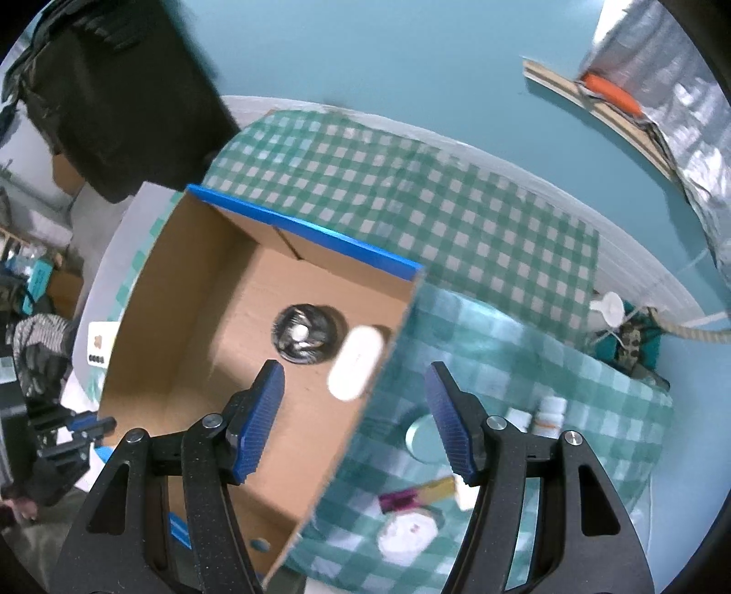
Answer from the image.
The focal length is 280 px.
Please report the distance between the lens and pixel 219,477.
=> 53 millimetres
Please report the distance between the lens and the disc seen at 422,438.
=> 192 millimetres
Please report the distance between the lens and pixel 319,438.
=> 256 millimetres
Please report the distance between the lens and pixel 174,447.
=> 64 millimetres
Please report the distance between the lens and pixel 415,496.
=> 224 millimetres
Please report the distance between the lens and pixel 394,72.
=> 510 millimetres
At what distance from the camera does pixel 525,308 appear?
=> 579 millimetres
